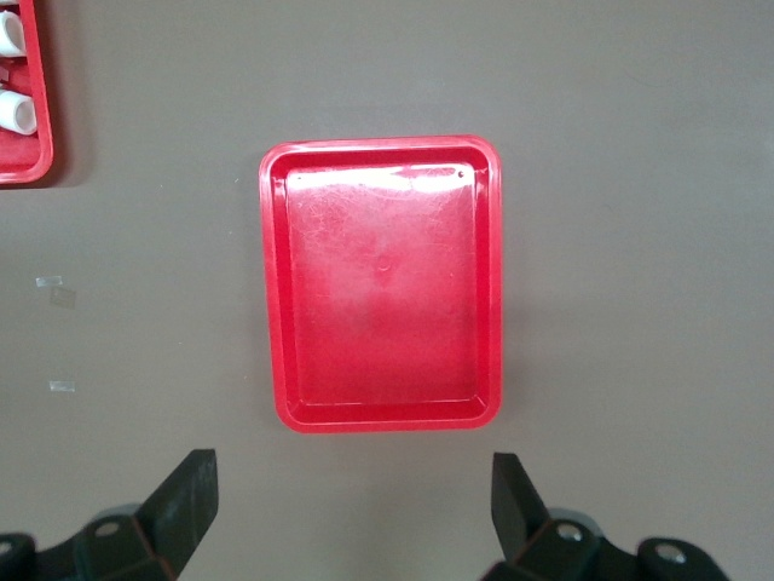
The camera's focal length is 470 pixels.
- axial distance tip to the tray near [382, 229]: 39.3 centimeters
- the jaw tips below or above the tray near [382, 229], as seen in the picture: below
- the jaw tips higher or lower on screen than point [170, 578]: higher
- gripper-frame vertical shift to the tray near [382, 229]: up 8.8 centimeters
